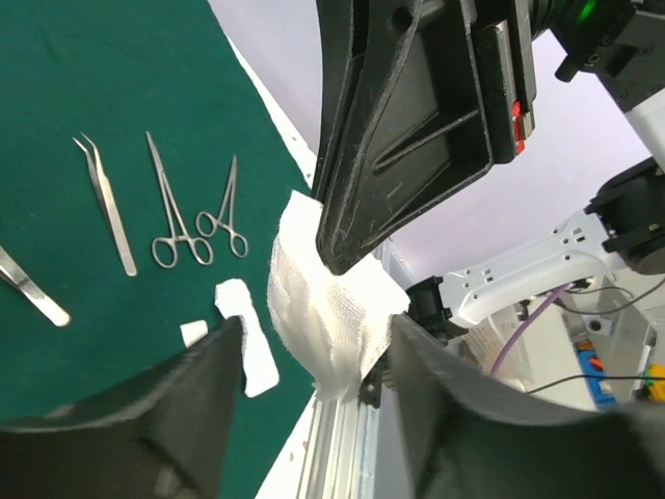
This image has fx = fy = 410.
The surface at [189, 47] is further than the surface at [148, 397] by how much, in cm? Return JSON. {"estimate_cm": 42.6}
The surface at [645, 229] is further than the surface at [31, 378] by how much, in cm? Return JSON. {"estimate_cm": 14.0}
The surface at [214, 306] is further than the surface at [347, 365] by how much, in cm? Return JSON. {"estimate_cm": 26.8}
